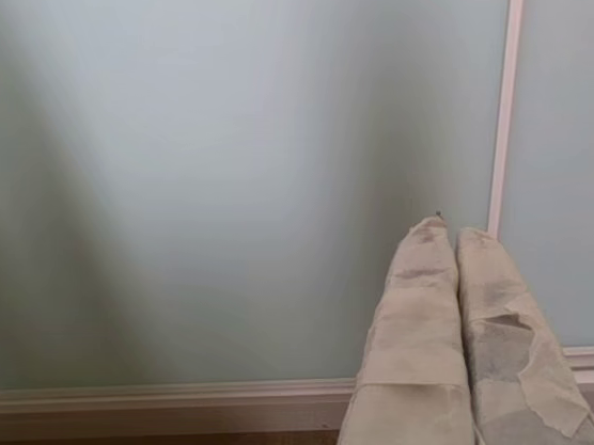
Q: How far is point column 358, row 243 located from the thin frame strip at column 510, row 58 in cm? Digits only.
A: 25.1
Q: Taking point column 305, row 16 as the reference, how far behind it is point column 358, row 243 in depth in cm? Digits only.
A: 13.4
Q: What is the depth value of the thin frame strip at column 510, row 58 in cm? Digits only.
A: 62.1
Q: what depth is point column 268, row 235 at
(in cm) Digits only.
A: 75.7
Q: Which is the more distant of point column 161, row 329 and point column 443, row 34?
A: point column 161, row 329
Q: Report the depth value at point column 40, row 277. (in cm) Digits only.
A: 81.5
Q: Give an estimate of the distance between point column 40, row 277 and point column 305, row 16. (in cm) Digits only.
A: 42.7
